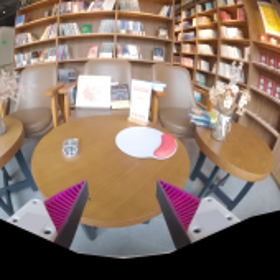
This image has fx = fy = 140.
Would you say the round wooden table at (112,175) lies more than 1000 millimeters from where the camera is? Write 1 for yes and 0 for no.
0

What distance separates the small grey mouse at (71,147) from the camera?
478 millimeters from the camera.

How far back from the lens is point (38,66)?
The camera is 996 millimeters from point (38,66).

